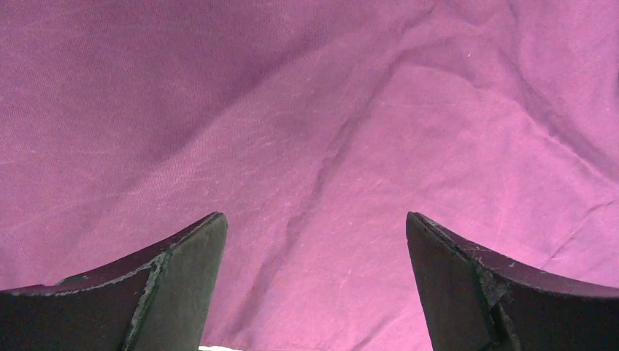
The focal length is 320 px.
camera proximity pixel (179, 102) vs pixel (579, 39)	pixel (179, 102)
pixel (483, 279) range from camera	8.0 cm
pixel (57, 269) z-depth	18.8 cm
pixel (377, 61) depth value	18.6 cm
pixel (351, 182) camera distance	22.3 cm
